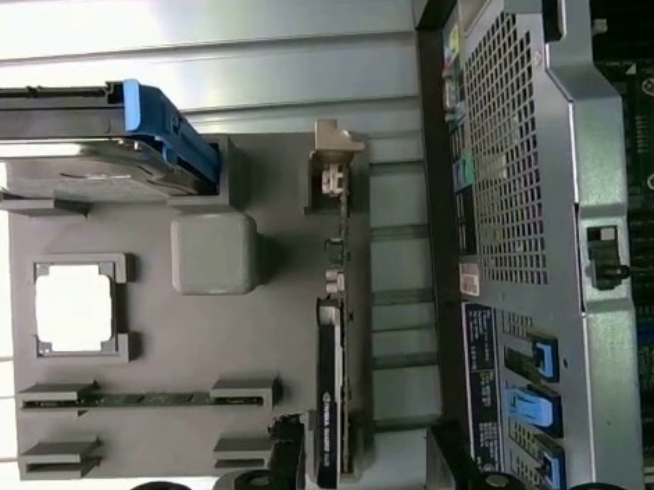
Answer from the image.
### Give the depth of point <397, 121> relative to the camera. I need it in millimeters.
339mm.

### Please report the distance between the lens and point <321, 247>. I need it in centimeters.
33.2cm.

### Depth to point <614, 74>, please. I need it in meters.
0.320m.

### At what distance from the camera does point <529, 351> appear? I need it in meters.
0.219m.

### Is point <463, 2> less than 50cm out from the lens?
Yes.

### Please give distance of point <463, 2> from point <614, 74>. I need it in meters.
0.107m.

